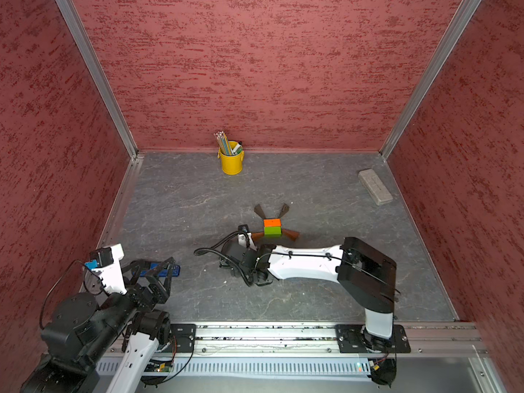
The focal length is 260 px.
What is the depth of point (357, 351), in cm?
73.5
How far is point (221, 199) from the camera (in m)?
1.070
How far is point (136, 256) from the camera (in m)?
0.916
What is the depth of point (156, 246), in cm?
93.6
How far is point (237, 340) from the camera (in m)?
0.767
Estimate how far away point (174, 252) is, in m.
0.925
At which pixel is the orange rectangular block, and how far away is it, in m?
(267, 222), 0.970 m
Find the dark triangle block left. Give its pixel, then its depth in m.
(258, 209), 1.013 m
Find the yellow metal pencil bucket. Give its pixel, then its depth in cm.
(232, 165), 111.9 cm
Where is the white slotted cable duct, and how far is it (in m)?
(356, 365), 0.718 m
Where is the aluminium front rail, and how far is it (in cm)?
(212, 339), 76.5 cm
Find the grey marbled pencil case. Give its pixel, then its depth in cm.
(372, 183), 108.6 cm
